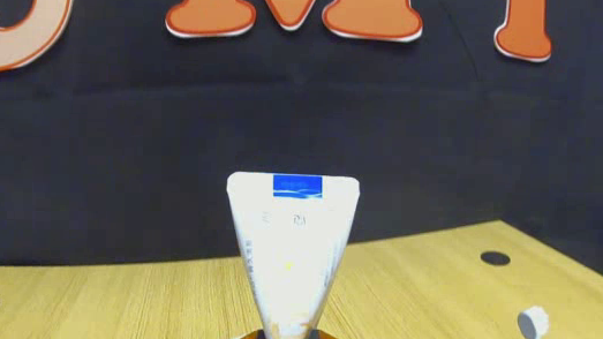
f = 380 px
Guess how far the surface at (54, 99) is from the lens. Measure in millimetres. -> 464 millimetres
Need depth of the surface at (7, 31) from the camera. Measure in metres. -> 0.401 metres
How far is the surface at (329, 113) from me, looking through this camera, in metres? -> 0.571 metres
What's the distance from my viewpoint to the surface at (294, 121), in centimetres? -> 56.3 centimetres
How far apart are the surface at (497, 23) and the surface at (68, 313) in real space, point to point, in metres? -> 0.895 metres
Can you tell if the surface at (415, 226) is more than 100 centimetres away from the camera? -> No
